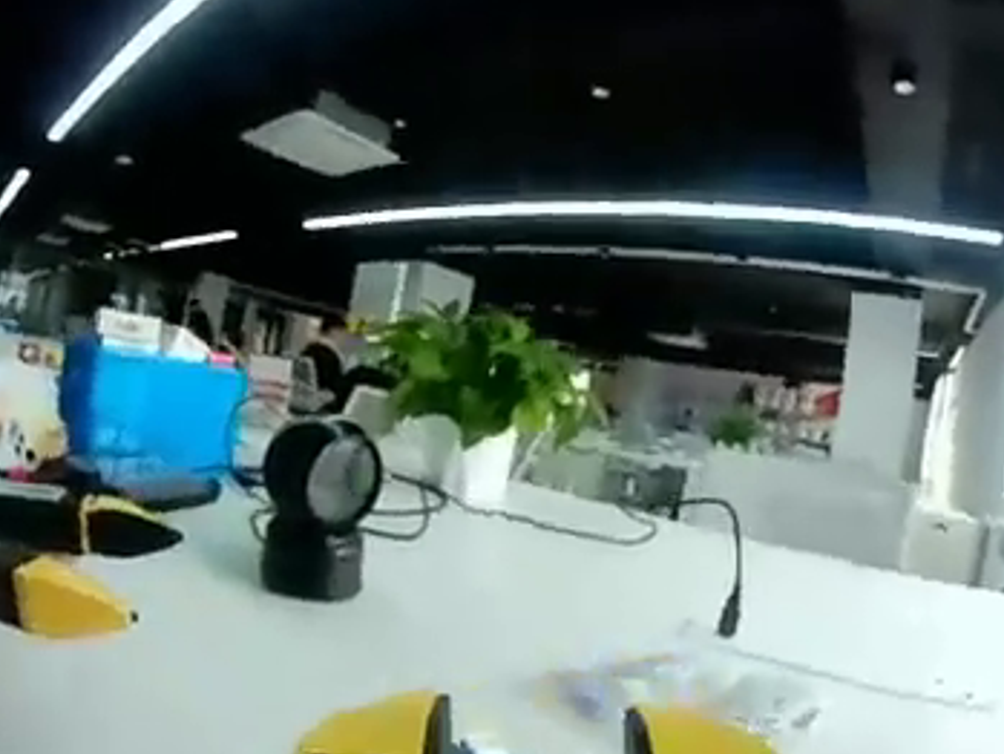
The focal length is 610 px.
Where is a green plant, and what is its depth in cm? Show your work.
Position in the image: (476, 369)
Edge pixels: (396, 377), (580, 371)
Apparent size = √((580 − 396)² + (377 − 371)²) = 184 px
True size ≈ 28.1 cm
Depth = focal length × true size ÷ apparent size = 610 × 28.1 ÷ 184 = 93.2 cm
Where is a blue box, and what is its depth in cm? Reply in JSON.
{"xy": [142, 412], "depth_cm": 56.9}
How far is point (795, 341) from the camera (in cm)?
536.4
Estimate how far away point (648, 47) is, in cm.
252.7
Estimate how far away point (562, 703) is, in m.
0.334
